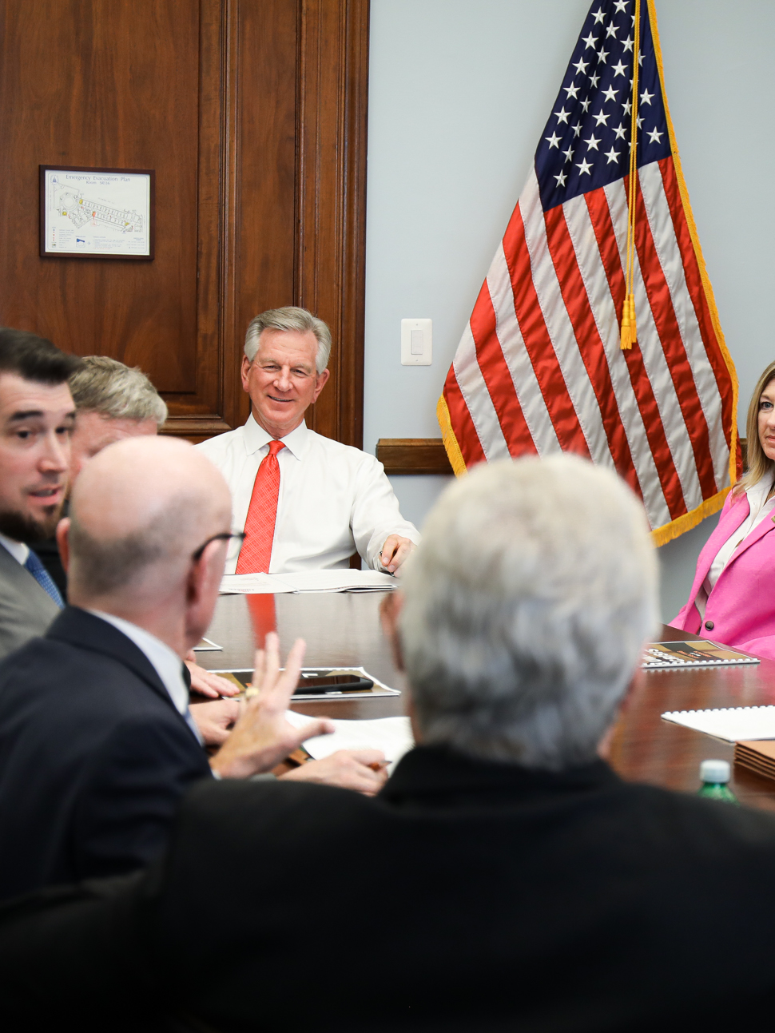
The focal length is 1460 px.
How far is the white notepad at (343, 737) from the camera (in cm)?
221.5
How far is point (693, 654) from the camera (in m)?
3.055
